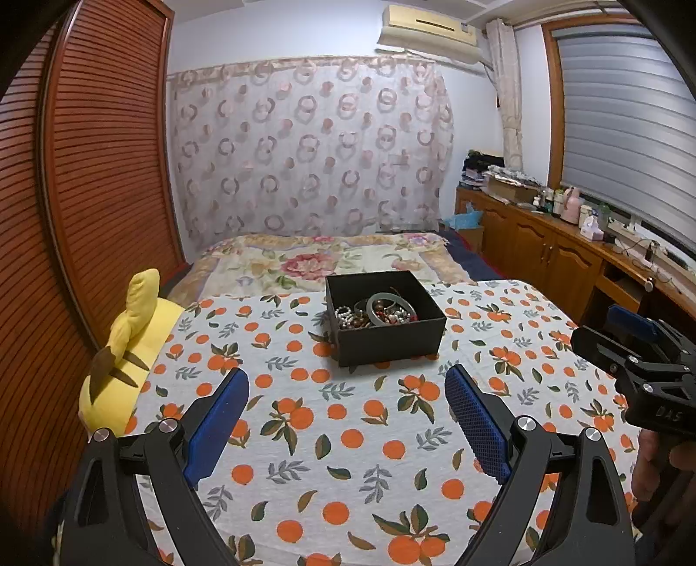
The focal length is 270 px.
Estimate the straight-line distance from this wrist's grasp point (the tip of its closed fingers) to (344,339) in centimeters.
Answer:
15.2

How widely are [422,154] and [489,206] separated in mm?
696

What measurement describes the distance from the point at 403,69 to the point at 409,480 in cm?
244.8

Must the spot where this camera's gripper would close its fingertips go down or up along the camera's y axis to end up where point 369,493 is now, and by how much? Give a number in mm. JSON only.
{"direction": "down", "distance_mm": 128}

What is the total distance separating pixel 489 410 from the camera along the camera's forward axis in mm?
76

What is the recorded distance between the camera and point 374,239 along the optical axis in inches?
58.09

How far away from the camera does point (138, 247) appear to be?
786 millimetres

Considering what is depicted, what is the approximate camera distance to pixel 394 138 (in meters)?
1.86

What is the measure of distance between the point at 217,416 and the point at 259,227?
220.3 centimetres

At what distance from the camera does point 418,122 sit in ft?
5.90

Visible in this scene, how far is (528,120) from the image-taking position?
4.784ft

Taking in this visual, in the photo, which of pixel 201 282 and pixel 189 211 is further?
pixel 189 211

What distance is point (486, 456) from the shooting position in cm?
6.7

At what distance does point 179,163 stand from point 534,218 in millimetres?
2620

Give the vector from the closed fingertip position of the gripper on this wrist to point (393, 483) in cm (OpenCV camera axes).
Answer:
(4.0, 12.4, 5.5)

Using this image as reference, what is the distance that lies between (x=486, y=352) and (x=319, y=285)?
0.78 m

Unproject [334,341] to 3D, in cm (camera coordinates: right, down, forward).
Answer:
(-1.6, 5.7, 33.6)

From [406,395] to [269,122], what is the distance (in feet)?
6.92

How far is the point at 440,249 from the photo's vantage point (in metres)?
1.36

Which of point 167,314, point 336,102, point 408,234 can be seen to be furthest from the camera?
point 336,102

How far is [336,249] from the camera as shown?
4.468 ft

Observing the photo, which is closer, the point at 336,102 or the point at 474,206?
the point at 336,102

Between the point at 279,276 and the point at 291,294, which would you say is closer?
the point at 291,294

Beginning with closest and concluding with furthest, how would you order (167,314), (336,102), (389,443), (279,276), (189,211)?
(389,443) → (167,314) → (279,276) → (336,102) → (189,211)

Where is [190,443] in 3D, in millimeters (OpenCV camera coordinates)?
(-47, 44, 61)

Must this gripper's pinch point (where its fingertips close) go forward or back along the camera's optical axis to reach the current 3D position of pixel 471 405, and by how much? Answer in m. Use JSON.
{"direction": "back", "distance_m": 0.046}

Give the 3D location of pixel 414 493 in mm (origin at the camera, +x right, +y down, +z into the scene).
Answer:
(56, 165, 176)
